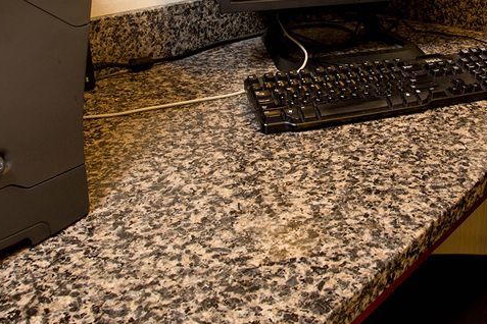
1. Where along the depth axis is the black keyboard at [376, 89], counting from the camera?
around 93.9 centimeters
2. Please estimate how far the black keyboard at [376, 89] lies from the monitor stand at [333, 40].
around 33.0 centimeters
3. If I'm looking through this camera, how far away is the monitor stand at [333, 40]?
around 125.3 centimeters
